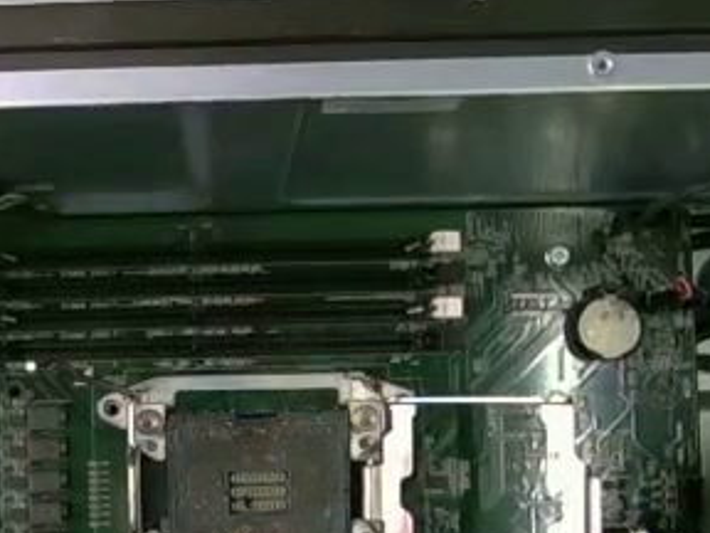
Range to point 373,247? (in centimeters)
Looks like 32.6 cm.
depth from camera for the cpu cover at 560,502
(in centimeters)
I'd estimate 28.5 cm.
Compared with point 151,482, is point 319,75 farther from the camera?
No.
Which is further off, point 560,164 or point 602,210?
Point 602,210, by depth.
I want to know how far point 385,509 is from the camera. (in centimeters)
Roughly 30.9 cm from the viewpoint.
